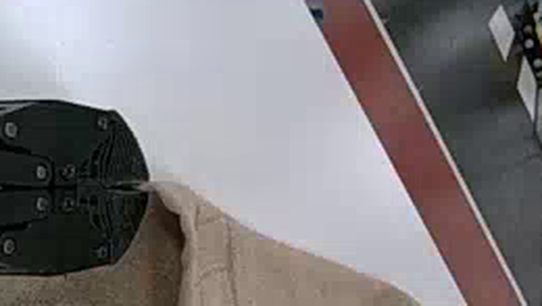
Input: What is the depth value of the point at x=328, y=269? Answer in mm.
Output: Roughly 344 millimeters from the viewpoint.
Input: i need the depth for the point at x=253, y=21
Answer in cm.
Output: Looks like 41.6 centimeters.
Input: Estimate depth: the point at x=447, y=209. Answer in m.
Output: The camera is 2.716 meters from the point at x=447, y=209.
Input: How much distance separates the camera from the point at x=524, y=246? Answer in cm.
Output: Looks like 370.1 centimeters.
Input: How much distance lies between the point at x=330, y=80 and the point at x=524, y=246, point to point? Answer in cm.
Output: My estimate is 395.8 centimeters.
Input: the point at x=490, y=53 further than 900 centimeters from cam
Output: no
